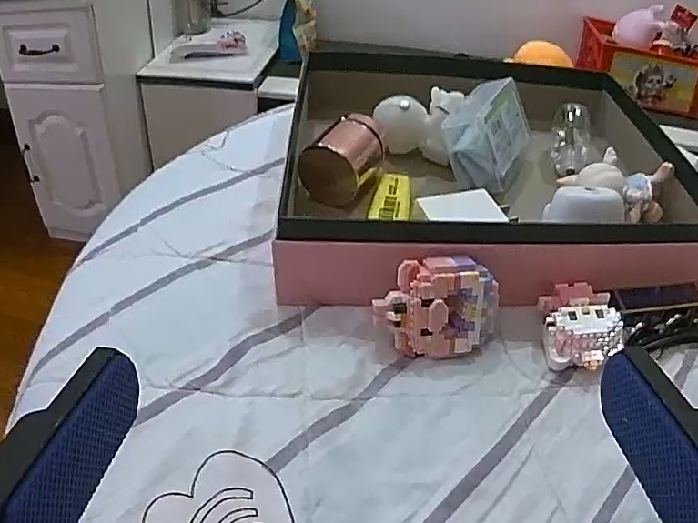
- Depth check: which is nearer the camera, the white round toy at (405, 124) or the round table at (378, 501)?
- The round table.
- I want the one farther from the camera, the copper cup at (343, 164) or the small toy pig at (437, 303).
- The copper cup.
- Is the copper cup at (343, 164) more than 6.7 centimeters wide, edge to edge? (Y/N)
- N.
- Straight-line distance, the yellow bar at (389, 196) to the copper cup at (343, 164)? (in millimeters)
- 38 millimeters.
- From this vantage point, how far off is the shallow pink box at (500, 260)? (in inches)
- 11.4 inches.
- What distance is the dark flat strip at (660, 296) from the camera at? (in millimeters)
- 302 millimeters.
